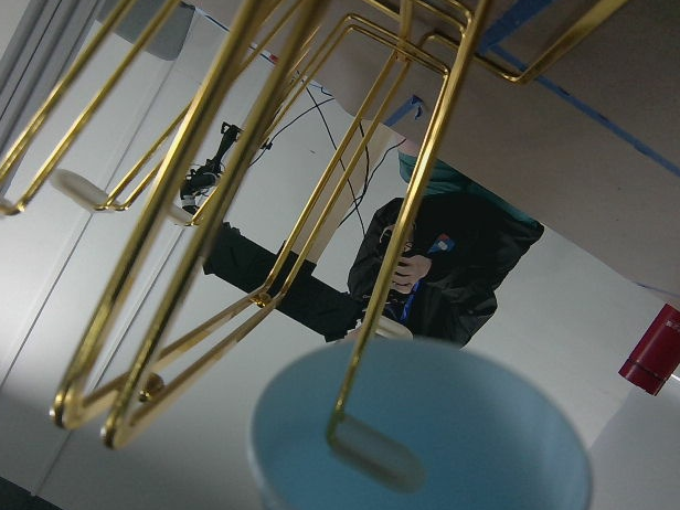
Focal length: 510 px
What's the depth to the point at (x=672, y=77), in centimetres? It's roughly 19cm from the lens.
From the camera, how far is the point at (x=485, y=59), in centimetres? That's 28cm.
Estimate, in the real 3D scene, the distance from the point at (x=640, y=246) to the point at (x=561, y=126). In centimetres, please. About 24cm.
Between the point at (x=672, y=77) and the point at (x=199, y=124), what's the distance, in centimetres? That's roughly 19cm.
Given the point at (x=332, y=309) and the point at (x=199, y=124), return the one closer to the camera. Closer: the point at (x=199, y=124)
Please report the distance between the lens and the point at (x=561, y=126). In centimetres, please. I'd estimate 31cm.
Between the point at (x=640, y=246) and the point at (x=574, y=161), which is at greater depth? I'd go with the point at (x=640, y=246).
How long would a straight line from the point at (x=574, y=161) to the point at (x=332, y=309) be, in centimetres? It comes to 99cm.
